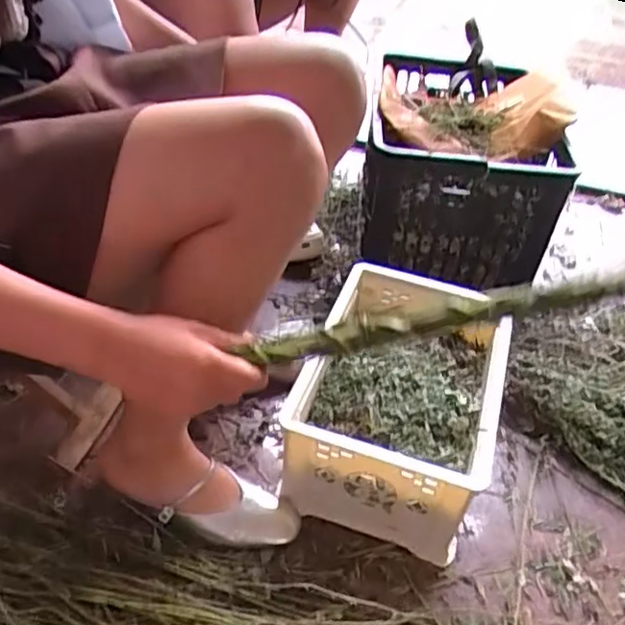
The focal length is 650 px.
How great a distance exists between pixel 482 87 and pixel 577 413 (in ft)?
2.73

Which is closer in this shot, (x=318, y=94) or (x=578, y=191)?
(x=318, y=94)

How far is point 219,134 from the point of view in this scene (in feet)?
1.68

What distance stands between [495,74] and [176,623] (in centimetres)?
125.0

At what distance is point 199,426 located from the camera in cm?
89.2

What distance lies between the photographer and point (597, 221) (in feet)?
4.97

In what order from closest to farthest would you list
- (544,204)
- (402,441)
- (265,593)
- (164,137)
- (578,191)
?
(164,137), (265,593), (402,441), (544,204), (578,191)

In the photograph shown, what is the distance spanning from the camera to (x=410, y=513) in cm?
75.6

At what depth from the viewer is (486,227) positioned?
1121mm

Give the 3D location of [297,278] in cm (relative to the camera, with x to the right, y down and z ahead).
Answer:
(-2.8, -6.4, 121.4)

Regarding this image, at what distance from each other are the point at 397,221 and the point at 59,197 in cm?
66.5

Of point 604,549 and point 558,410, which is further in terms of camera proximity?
point 558,410

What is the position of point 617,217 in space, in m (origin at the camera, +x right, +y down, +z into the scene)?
(0.727, -0.226, 1.537)

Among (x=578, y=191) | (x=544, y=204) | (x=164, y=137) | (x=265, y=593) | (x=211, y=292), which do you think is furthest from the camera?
(x=578, y=191)

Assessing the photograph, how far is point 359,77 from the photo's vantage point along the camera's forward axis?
0.76 meters

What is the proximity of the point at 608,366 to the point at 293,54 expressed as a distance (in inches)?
26.74

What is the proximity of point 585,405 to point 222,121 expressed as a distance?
66.6 cm

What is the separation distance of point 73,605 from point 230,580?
6.62 inches

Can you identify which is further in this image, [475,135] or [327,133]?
[475,135]

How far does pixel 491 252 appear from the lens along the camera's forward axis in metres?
1.17

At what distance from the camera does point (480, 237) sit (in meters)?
1.14

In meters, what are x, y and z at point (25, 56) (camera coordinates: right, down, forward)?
(-0.286, -0.255, 0.642)

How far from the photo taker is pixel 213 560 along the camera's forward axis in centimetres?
75.3
